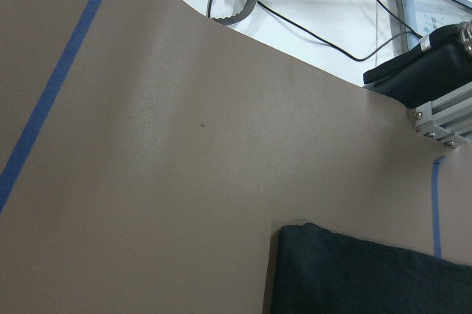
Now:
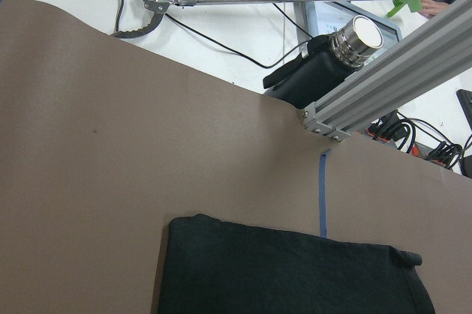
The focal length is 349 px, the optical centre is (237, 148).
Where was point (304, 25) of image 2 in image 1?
[398, 15]
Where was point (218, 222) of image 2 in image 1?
[328, 233]
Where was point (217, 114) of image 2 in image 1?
[324, 111]
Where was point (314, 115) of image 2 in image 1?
[430, 117]
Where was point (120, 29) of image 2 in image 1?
[212, 16]
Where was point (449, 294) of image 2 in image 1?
out of view
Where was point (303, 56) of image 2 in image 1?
[423, 49]
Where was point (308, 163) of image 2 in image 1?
[420, 171]
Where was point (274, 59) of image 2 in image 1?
[366, 51]
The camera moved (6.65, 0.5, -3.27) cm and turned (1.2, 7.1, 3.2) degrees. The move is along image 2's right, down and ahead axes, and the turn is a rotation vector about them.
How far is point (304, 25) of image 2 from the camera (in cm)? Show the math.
Same point in image 1: (398, 15)
Lens distortion: small
With the camera's turn undone = (398, 15) rotated by (-1.2, -7.1, -3.2) degrees = (340, 22)
Parallax in x = 340 − 304 = 36 px
Pixels from centre = 340 − 237 = 103 px
Depth = (focal length × move right − pixels from centre × move ahead) ÷ parallax = (349 × 6.65 − 103 × (-3.27)) ÷ 36 = (2320.85 − (-336.81)) ÷ 36 = 2657.66 ÷ 36 = 73.8 cm
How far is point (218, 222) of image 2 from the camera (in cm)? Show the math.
Same point in image 1: (328, 233)
Lens distortion: small
With the camera's turn undone = (328, 233) rotated by (-1.2, -7.1, -3.2) degrees = (288, 235)
Parallax in x = 288 − 218 = 70 px
Pixels from centre = 288 − 237 = 51 px
Depth = (focal length × move right − pixels from centre × move ahead) ÷ parallax = (349 × 6.65 − 51 × (-3.27)) ÷ 70 = (2320.85 − (-166.77)) ÷ 70 = 2487.62 ÷ 70 = 35.5 cm
